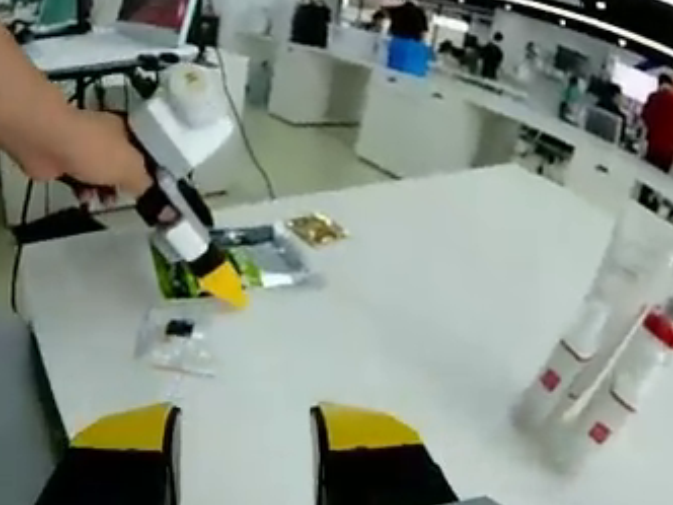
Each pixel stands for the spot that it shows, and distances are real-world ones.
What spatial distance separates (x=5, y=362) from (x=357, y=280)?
334mm

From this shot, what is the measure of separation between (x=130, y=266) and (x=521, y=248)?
1.775 ft

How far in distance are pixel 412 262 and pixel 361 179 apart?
242.4 cm

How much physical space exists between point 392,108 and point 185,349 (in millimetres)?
2850

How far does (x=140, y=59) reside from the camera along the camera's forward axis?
0.386m

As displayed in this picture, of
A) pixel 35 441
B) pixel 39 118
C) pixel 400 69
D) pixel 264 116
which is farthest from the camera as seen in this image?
pixel 264 116

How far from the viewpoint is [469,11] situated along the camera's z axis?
503.5 cm

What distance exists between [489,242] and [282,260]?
0.327m

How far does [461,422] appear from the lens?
0.305 meters

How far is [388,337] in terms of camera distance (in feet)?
1.233

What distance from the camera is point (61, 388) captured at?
0.776 feet

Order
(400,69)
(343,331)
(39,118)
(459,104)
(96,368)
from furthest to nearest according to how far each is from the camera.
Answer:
(400,69) > (459,104) > (343,331) > (96,368) > (39,118)

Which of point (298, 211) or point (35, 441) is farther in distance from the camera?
point (298, 211)

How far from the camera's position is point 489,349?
0.389 metres

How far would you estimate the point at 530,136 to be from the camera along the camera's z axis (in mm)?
3365

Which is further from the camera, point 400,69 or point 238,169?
point 400,69

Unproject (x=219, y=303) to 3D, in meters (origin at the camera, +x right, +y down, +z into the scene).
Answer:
(-0.100, 0.045, 0.363)

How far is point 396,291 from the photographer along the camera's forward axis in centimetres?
44.4

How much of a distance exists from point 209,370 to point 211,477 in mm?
90

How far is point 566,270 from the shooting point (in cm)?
58.8

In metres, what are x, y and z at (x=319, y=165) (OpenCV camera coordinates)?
(-0.112, -0.600, 2.924)

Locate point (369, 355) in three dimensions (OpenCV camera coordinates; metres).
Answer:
(0.030, 0.085, 0.350)

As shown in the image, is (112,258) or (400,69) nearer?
(112,258)
